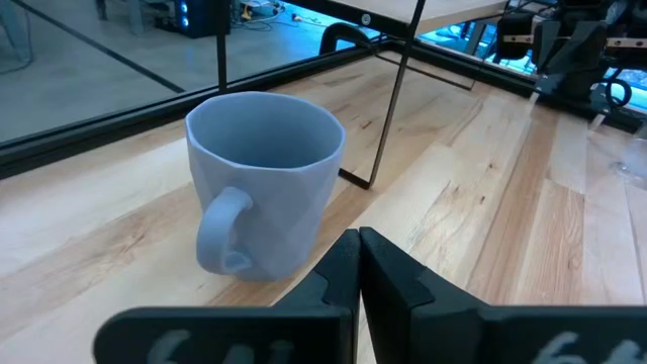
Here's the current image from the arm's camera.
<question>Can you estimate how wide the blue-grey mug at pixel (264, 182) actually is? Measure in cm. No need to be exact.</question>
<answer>approximately 7 cm</answer>
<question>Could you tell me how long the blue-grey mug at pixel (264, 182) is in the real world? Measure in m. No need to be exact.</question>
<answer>approximately 0.12 m</answer>
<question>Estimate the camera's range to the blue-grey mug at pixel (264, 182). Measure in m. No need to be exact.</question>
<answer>approximately 0.15 m</answer>
